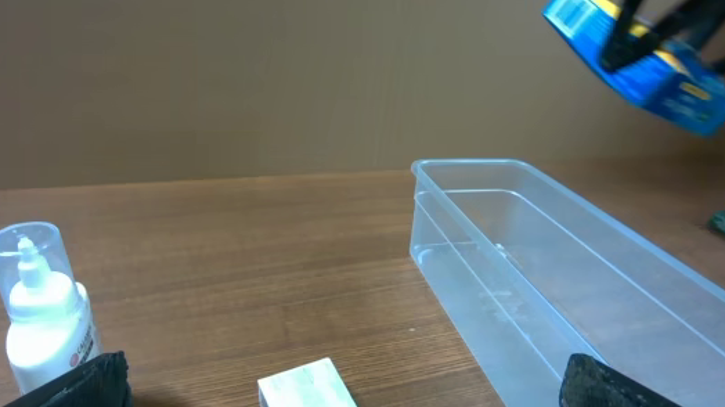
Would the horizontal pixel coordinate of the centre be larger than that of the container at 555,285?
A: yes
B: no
B
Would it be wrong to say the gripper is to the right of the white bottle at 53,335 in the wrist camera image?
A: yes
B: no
B
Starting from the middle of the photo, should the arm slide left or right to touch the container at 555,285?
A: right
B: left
A
